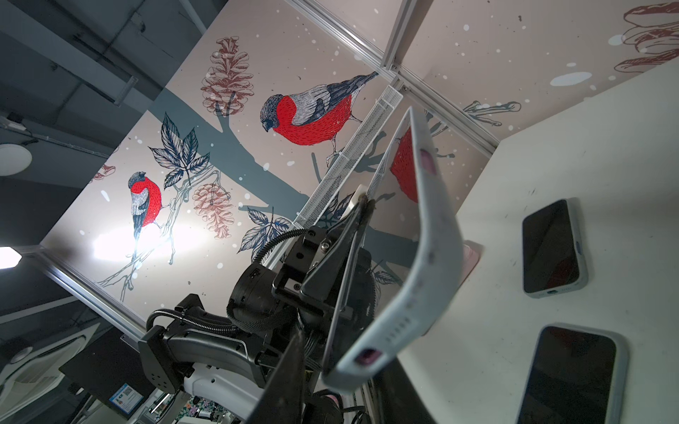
I need to line up with the phone case at x=434, y=250. How far sideways in millimetres? Right: 21 mm
Should the gripper go up or down in the onboard camera view so it's aimed squarely at the phone case at x=434, y=250? Up
How far away from the viewer does the spare phone at x=551, y=245 sit in millimetres? About 342 mm
Is the spare phone at x=551, y=245 on the gripper's right or left side? Right
